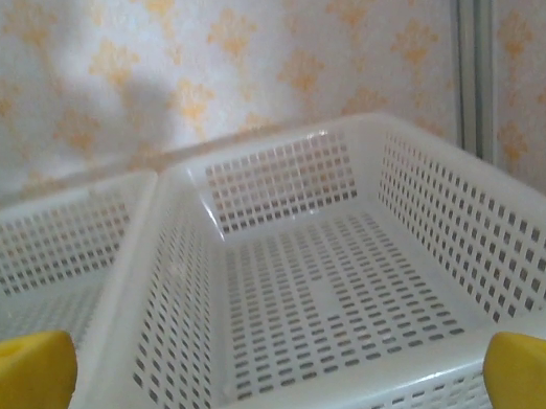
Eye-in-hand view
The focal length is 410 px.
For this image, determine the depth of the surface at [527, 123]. 17.6 in
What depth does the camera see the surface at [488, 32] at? 18.1 in
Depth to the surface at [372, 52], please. 19.6 in
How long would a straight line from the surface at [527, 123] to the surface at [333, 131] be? 8.5 in
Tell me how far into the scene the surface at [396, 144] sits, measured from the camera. 16.2 in
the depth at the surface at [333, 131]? 18.3 in
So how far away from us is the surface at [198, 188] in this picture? 18.2 in
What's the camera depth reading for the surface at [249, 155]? 18.2 in
